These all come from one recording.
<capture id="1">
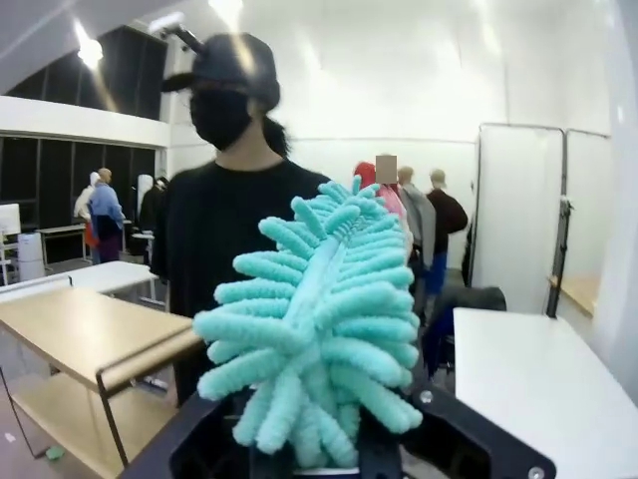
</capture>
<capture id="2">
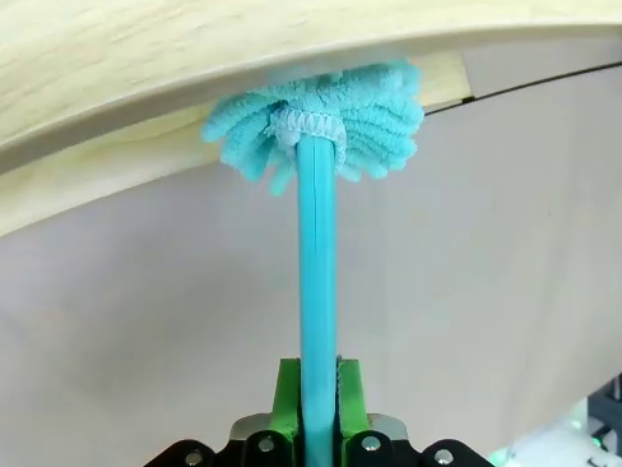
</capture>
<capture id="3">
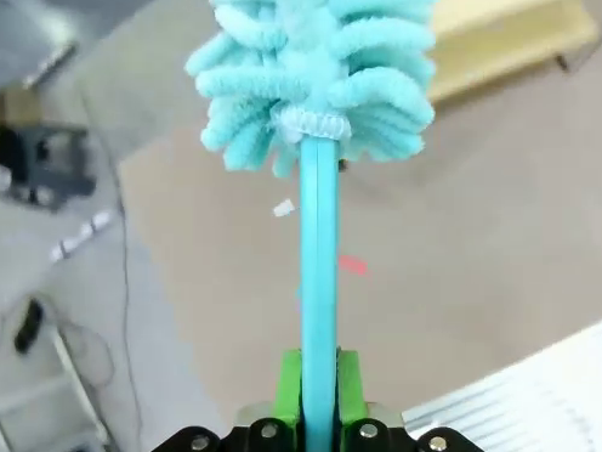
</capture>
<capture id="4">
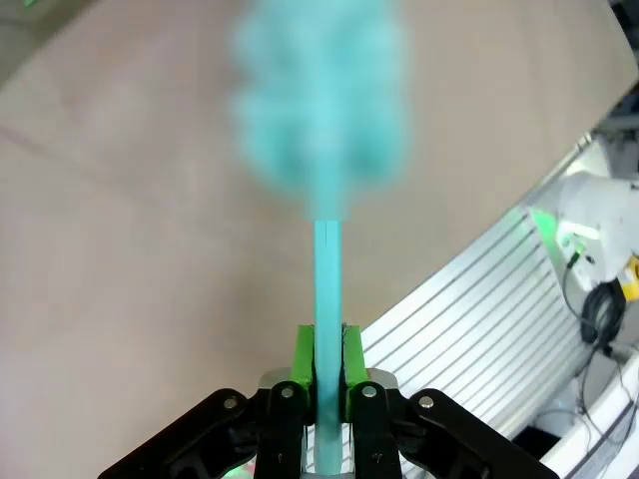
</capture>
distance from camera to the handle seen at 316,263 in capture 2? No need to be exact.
~0.1 m
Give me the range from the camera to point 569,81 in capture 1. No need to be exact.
~4.4 m
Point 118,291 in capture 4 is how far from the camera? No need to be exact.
~0.3 m
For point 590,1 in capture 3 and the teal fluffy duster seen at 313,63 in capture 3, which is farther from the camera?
point 590,1 in capture 3
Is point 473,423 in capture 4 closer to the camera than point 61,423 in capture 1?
yep
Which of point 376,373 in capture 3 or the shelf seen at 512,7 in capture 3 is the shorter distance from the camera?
the shelf seen at 512,7 in capture 3
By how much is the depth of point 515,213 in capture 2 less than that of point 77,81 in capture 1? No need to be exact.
5.2 m
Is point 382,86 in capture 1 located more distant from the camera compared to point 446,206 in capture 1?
yep
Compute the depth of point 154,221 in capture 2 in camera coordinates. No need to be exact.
~0.4 m
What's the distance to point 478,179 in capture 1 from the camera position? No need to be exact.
~3.3 m
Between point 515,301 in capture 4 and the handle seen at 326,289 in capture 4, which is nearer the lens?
the handle seen at 326,289 in capture 4
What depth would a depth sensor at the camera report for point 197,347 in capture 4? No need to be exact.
~0.3 m
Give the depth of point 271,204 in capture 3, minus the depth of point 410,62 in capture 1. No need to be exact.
-4.6 m
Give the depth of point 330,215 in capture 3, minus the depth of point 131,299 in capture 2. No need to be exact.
-0.3 m
